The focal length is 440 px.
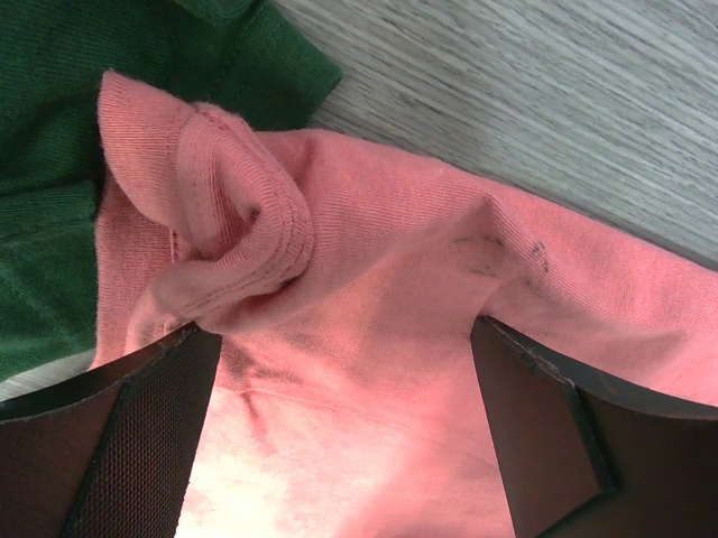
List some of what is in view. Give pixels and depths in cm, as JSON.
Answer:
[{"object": "green shirt", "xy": [45, 91], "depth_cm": 7.9}]

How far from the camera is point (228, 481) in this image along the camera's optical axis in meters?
0.18

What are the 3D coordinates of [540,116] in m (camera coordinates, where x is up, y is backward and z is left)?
(0.043, -0.120, -0.049)

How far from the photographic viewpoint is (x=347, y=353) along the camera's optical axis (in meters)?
0.14

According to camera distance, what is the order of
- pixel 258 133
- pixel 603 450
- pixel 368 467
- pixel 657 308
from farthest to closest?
pixel 368 467, pixel 657 308, pixel 258 133, pixel 603 450

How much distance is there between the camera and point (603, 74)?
11.4 centimetres

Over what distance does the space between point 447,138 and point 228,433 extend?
13.1cm

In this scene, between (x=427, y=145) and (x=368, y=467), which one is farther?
(x=368, y=467)

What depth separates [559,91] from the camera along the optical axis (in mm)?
117

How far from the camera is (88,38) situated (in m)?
0.08

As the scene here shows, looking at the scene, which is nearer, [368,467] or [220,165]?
[220,165]

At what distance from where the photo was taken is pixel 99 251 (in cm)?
10.7

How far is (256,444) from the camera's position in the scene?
0.17m

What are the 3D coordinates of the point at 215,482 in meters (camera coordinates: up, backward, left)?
(-0.086, -0.178, 0.059)

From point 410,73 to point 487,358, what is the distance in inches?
3.31

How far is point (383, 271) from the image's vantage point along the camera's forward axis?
12.9cm

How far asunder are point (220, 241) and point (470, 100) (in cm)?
7.5

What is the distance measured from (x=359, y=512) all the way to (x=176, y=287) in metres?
0.15
